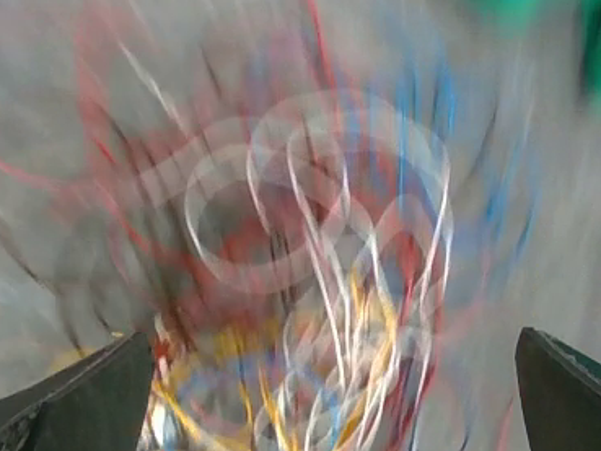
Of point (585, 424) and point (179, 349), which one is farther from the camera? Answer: Point (179, 349).
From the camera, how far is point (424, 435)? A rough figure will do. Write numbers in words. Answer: Forty-two centimetres.
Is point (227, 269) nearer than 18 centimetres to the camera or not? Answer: No.
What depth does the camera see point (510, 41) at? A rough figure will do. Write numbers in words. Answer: Forty-seven centimetres.
